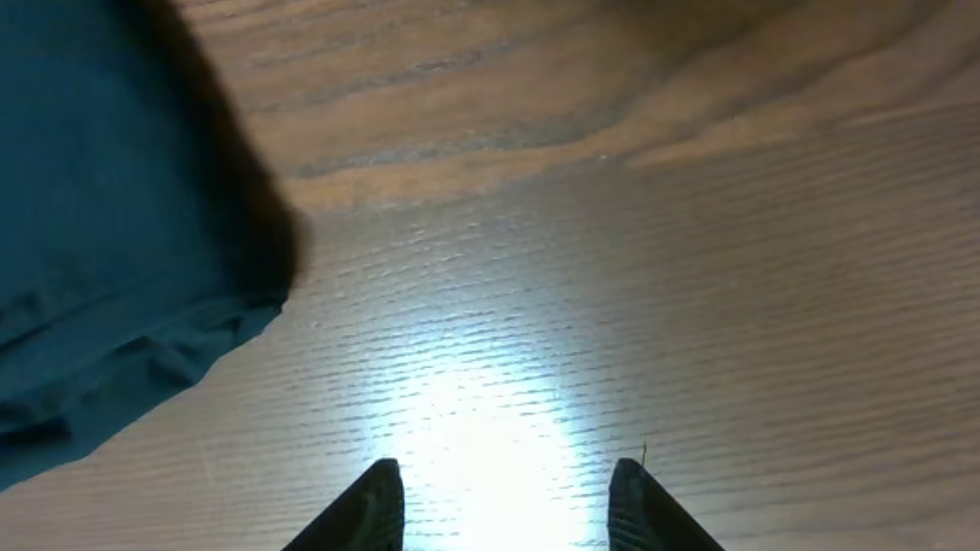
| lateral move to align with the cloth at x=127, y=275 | left 0.13 metres |
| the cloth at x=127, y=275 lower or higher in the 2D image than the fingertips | higher |
